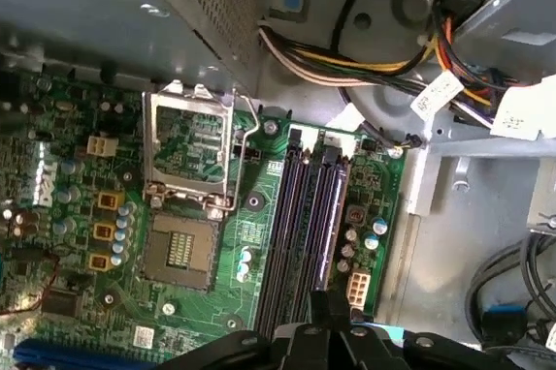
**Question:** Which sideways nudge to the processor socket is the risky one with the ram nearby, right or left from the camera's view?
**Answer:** right

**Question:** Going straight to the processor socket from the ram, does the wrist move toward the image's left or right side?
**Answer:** left

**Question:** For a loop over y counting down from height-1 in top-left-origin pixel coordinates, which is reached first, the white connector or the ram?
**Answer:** the white connector

